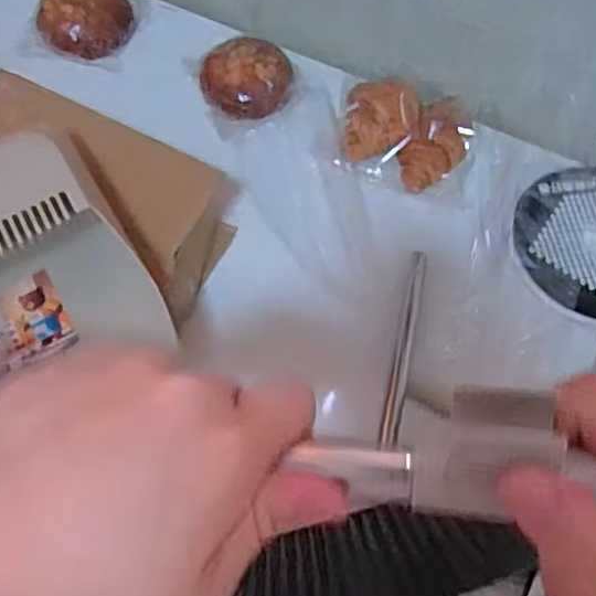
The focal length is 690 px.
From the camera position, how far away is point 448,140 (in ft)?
2.40

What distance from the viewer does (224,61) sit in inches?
29.16

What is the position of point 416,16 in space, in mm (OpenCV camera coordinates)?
(125, -297, 713)

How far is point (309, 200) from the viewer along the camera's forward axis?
722 mm

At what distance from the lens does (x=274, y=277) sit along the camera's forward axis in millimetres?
693

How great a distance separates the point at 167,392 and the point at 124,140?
49.5 cm

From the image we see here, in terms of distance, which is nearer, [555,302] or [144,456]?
[144,456]

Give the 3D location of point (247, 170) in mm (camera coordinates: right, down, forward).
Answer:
(-54, -138, 742)

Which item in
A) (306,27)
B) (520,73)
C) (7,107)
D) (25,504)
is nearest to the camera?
(25,504)

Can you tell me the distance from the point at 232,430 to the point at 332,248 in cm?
52.1

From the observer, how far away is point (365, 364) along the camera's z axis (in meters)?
0.64

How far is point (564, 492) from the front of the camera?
0.605 feet

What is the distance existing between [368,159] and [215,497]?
0.59 m

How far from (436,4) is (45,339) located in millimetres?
496

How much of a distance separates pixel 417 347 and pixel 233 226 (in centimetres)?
22.9

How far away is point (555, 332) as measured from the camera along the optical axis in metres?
0.65

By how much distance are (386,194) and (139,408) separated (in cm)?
57.3

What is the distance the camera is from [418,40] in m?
0.73

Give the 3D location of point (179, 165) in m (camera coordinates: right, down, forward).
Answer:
(-0.110, -0.123, 0.637)

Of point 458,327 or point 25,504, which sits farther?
point 458,327

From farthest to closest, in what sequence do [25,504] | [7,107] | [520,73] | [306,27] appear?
1. [306,27]
2. [520,73]
3. [7,107]
4. [25,504]

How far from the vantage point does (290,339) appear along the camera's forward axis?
66.0cm

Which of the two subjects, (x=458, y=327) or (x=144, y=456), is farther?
(x=458, y=327)
